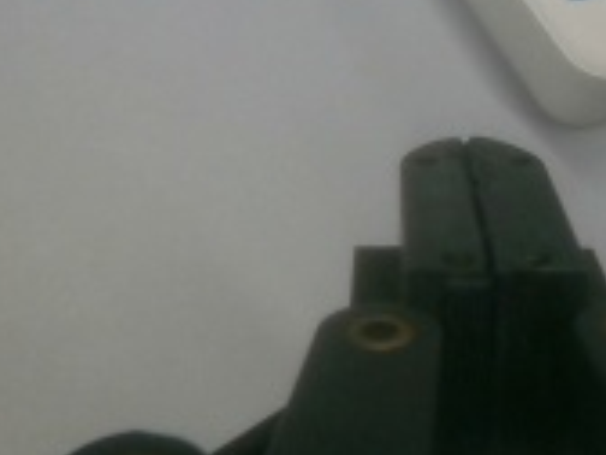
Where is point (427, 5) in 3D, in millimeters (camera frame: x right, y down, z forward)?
(36, -63, 216)

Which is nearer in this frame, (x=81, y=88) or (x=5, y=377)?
(x=5, y=377)

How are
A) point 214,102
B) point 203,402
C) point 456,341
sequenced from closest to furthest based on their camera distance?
point 456,341 → point 203,402 → point 214,102

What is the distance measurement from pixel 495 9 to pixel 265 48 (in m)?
0.064

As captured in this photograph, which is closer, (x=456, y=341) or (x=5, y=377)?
(x=456, y=341)

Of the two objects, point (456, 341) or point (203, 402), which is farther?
point (203, 402)

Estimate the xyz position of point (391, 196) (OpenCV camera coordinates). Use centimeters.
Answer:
(2.3, -0.8, 19.9)

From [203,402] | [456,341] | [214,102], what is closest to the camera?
[456,341]

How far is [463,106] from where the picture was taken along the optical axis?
20.6cm

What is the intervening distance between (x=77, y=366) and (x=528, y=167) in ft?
0.407

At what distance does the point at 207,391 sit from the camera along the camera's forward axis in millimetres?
187

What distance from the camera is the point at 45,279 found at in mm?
198

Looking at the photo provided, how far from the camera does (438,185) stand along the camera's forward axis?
0.103 metres

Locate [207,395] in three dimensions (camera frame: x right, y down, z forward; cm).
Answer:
(-2.1, 3.8, 18.7)

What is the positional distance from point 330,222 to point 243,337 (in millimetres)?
35

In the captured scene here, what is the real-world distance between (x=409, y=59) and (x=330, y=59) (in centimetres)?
2.2

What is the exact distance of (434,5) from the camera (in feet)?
0.708

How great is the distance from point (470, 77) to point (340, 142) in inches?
1.59

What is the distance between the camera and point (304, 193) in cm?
20.1

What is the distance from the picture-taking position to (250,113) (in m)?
0.209

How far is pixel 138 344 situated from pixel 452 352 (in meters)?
0.123

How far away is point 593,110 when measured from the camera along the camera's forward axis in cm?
19.1

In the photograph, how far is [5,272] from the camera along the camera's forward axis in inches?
7.84
